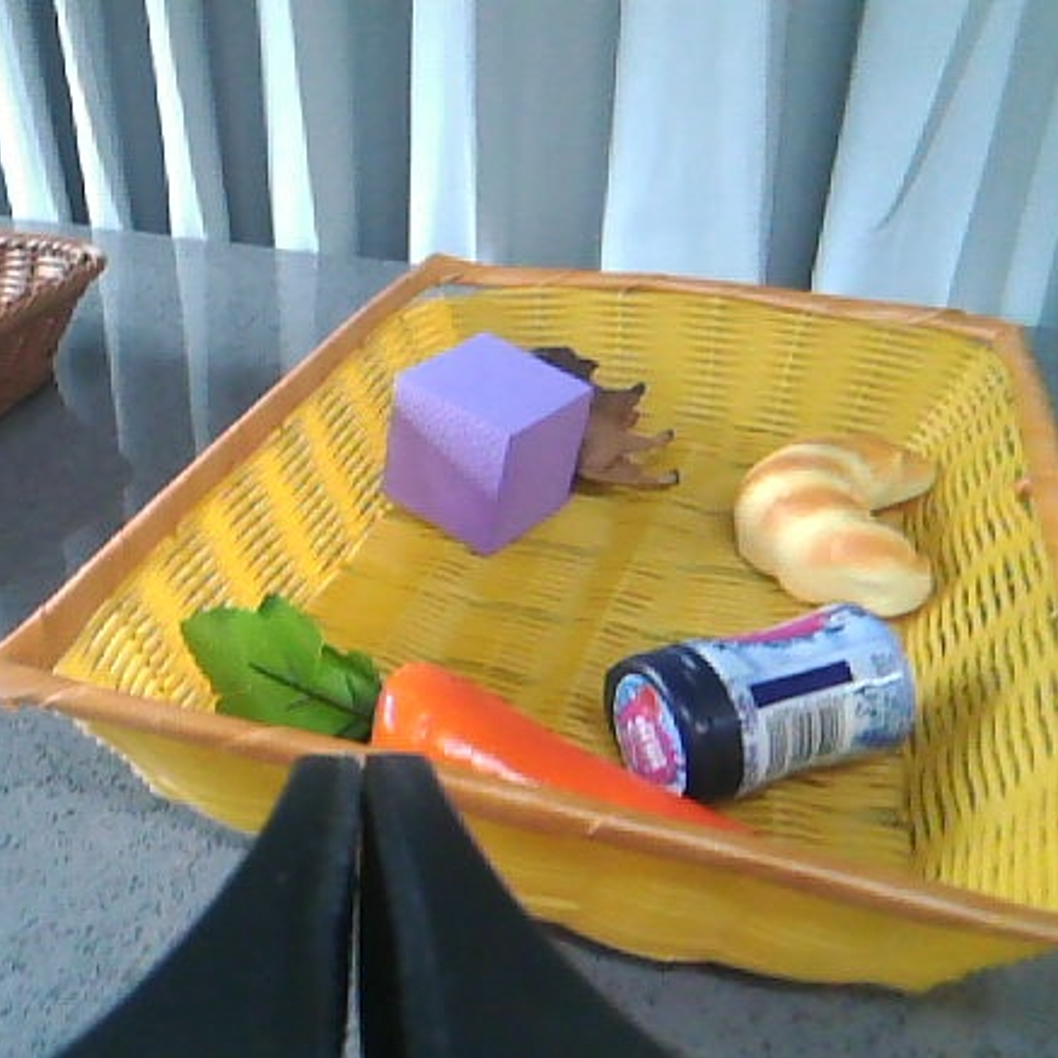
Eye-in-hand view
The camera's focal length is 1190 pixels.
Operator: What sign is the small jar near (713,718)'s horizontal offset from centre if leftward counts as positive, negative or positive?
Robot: negative
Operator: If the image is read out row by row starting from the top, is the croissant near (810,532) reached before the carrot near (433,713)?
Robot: yes
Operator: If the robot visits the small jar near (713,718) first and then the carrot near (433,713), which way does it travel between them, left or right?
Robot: left
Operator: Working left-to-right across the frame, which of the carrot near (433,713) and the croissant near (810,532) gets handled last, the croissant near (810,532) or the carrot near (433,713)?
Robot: the croissant
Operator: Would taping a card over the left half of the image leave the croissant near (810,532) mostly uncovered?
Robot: yes
